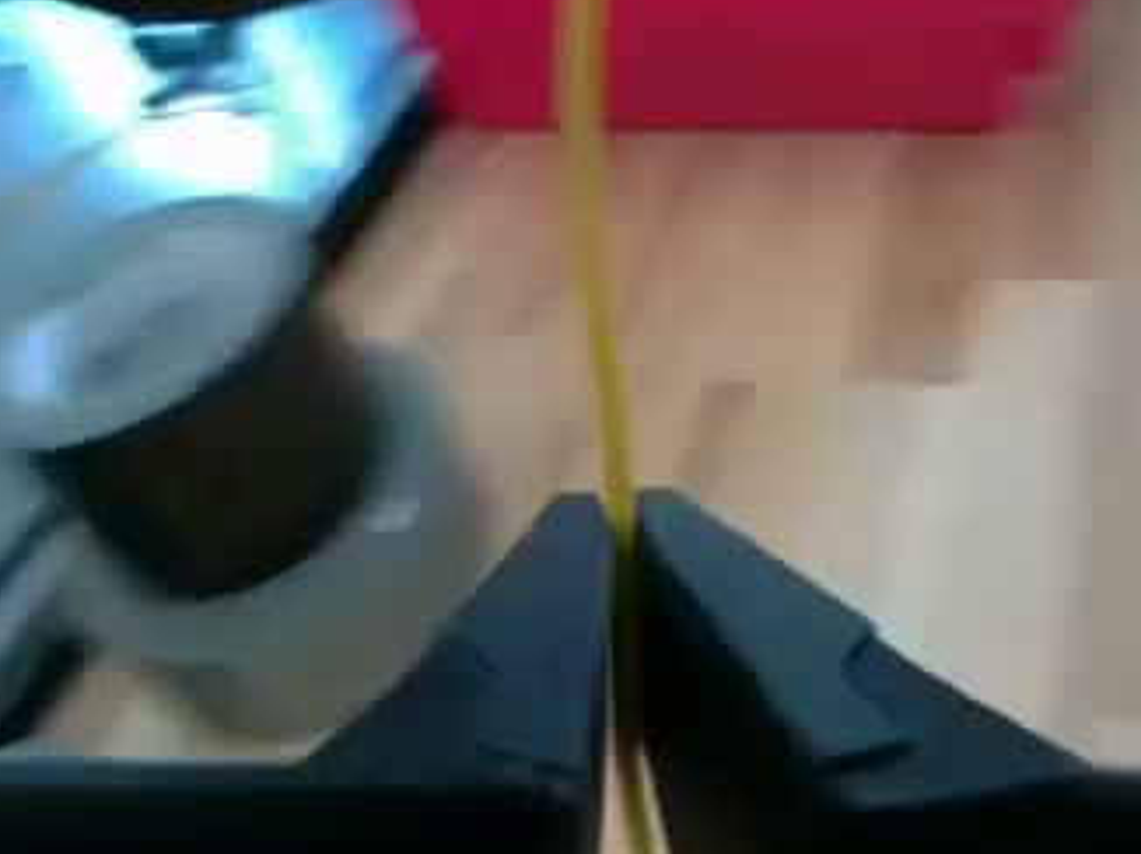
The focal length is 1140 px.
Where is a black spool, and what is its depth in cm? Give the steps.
Location: (183, 386)
Endpoints: (43, 471), (339, 336)
Span in the image = √((339 - 43)² + (471 - 336)²) = 325 px
Real span ≈ 9.0 cm
Distance = focal length × real span / span in the image = 1140 × 9.0 / 325 = 31.6 cm
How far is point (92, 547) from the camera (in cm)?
34.3
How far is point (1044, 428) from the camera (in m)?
0.35
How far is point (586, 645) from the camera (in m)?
0.07
